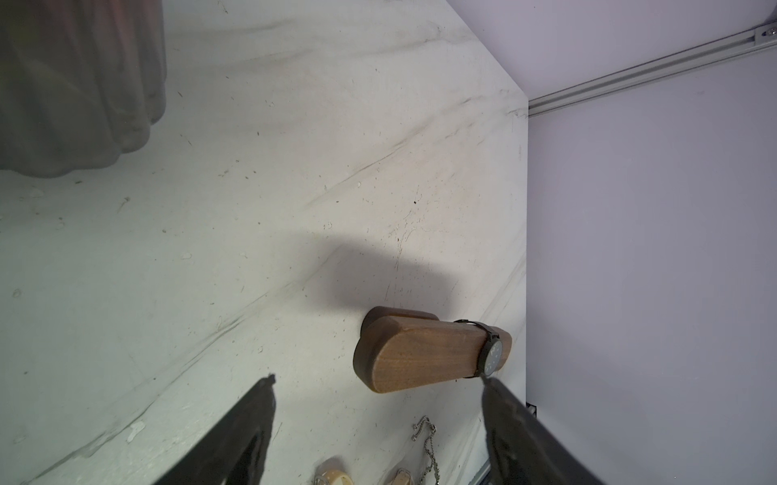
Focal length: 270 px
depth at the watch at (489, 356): 11 in
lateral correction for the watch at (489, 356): right 5 in
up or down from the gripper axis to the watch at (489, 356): down
